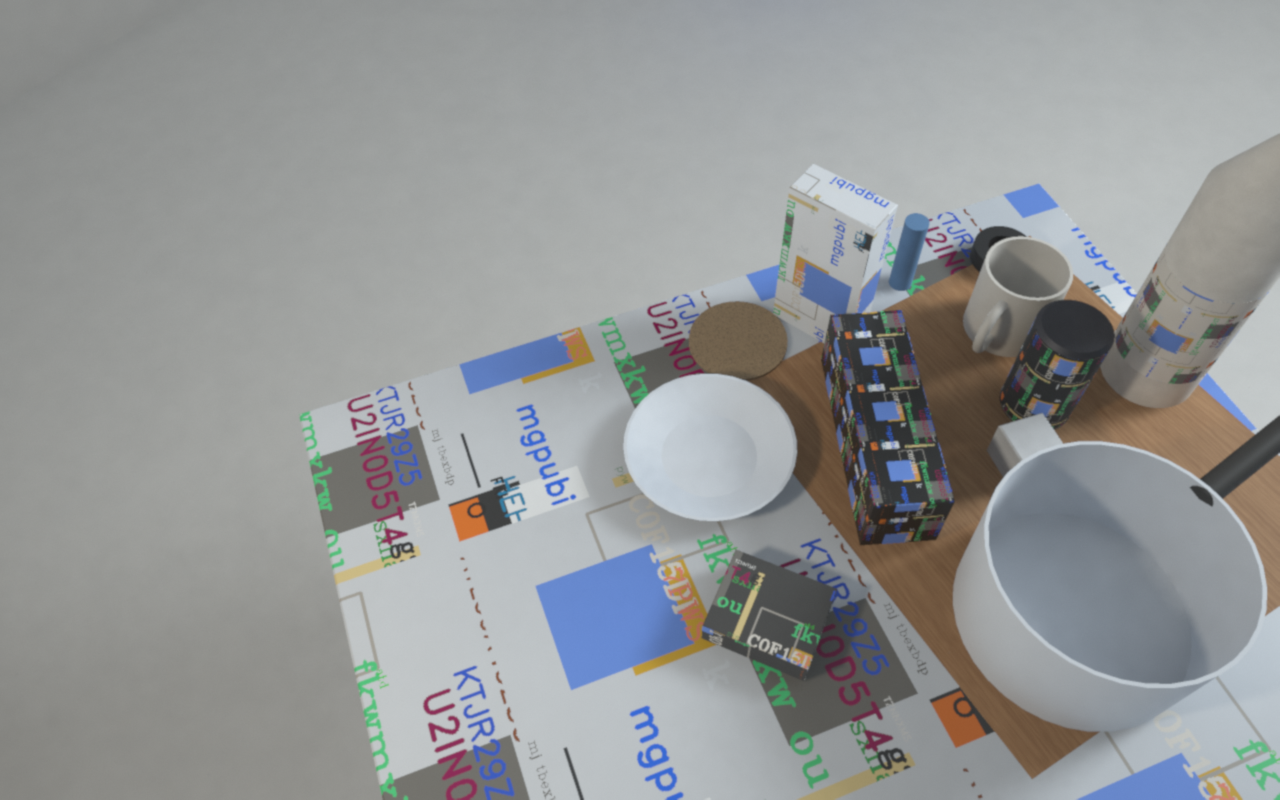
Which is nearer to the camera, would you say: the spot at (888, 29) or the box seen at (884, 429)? The box seen at (884, 429)
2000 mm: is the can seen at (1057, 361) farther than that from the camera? No
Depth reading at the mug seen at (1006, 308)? 921 mm
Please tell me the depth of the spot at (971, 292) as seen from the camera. 1025 mm
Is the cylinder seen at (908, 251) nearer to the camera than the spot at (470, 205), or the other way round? The cylinder seen at (908, 251)
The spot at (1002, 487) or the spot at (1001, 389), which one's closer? The spot at (1002, 487)
